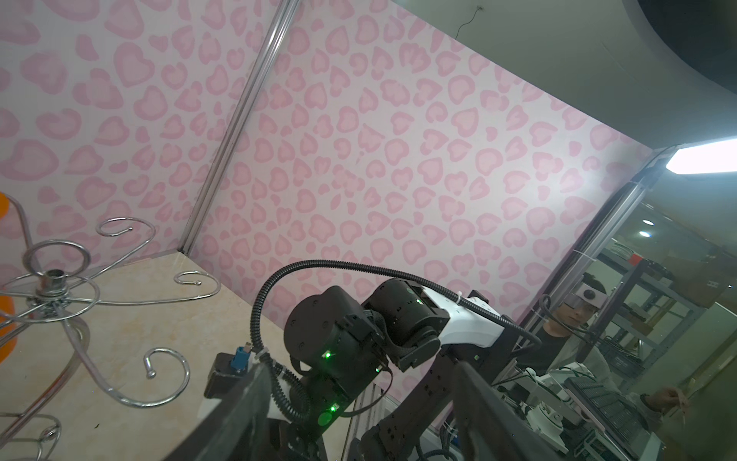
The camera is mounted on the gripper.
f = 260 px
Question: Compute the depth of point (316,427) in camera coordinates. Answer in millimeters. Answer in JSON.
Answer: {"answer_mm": 269}

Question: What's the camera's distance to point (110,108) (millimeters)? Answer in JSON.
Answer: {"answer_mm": 505}

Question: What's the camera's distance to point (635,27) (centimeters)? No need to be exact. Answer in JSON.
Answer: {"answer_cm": 155}

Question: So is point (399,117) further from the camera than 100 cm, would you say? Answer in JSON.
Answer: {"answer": false}

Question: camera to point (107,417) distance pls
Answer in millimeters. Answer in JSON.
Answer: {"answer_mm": 416}

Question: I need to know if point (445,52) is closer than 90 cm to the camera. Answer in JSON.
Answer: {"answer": true}

